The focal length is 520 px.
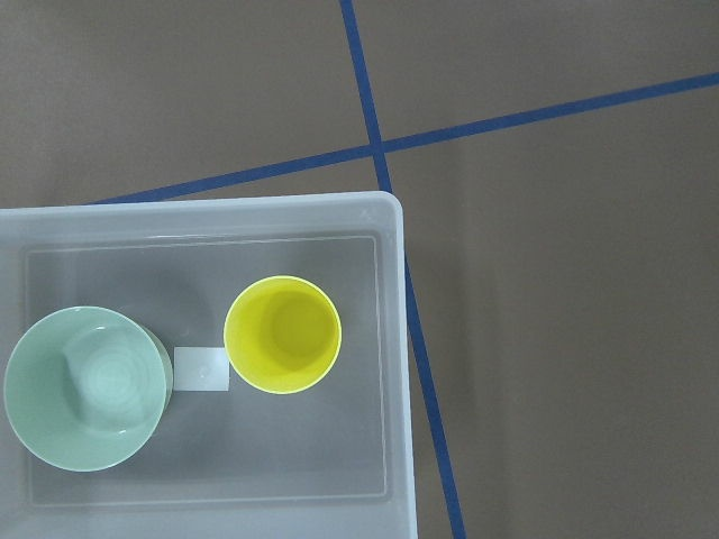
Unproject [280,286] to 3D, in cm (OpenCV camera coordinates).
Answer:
(-5.7, 1.0, 37.2)

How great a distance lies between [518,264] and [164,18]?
0.356 m

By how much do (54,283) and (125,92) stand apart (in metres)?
0.168

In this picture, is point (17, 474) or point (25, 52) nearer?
point (17, 474)

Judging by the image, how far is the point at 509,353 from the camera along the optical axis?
413 millimetres

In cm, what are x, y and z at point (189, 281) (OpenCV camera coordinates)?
(-13.8, 0.7, 42.3)

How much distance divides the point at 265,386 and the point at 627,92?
36.4cm

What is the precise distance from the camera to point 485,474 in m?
0.409

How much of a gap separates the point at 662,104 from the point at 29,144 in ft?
1.705

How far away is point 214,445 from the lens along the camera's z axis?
41.6cm

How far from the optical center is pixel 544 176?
0.421 meters

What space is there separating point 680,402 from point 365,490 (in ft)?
0.840

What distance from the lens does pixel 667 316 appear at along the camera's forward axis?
0.412 meters

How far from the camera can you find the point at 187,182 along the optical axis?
428mm

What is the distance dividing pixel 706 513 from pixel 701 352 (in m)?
0.125

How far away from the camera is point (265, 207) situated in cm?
33.3

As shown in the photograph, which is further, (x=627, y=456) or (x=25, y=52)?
(x=25, y=52)

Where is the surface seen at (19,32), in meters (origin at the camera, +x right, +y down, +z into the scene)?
(-0.288, -0.204, 0.438)

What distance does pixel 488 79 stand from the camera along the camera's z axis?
0.426m

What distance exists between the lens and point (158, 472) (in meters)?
0.416
